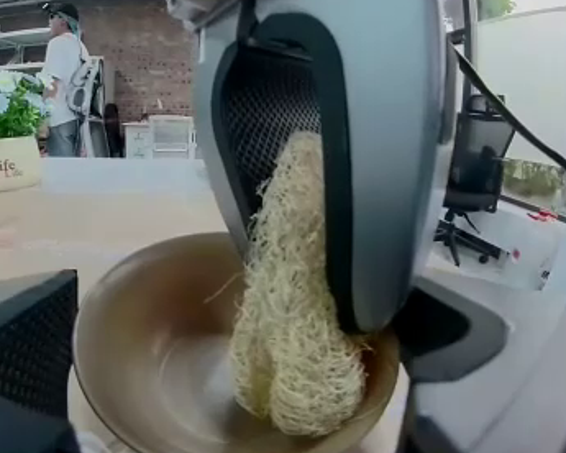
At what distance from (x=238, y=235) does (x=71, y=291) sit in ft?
0.226

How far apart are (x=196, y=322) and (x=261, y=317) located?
6.4cm

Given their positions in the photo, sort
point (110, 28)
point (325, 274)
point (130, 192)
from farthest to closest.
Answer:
1. point (110, 28)
2. point (130, 192)
3. point (325, 274)

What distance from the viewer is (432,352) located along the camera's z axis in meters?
0.060

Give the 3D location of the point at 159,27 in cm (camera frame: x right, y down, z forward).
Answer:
(-155.5, -250.8, 223.8)

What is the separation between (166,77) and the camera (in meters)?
2.579

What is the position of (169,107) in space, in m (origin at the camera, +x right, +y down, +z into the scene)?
(-1.486, -1.522, 2.766)

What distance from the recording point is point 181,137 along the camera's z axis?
2.243m

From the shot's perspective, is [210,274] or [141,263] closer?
[141,263]

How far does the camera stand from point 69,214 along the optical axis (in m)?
0.225

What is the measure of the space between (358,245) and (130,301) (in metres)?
0.100

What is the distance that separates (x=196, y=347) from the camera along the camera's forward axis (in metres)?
0.130

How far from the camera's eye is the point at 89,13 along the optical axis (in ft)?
5.862

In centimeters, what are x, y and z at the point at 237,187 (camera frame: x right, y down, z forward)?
(-1.9, -1.6, 10.4)

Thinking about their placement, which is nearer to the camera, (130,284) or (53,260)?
(130,284)

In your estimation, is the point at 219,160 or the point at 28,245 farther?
the point at 28,245

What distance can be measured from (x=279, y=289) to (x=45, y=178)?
457mm

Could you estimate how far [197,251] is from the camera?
13.8 centimetres

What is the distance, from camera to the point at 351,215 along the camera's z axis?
0.229ft

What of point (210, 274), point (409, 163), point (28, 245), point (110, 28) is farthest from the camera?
point (110, 28)

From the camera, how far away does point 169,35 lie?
7.662 ft

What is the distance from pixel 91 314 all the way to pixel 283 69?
0.127m

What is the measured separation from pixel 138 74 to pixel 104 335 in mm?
3516
